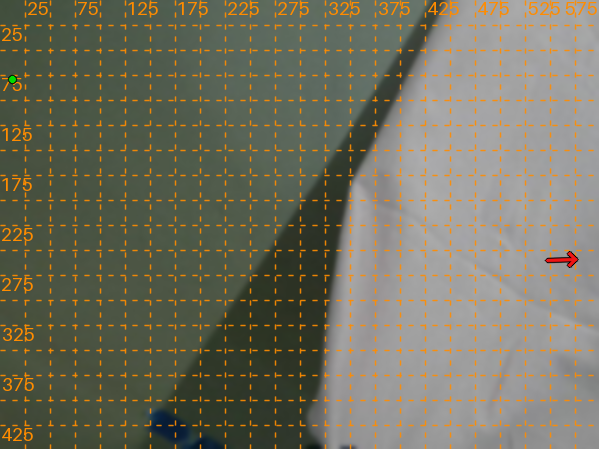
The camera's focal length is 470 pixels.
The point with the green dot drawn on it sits 0.197 m from the camera.
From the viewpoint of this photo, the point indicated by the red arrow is 0.231 m away.
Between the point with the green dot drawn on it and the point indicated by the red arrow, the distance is 0.272 m.
